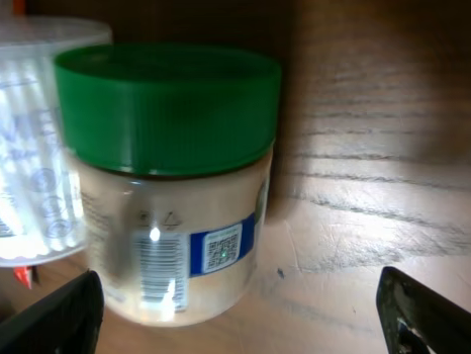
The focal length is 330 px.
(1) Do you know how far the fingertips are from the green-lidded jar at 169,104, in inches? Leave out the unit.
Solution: 2.3
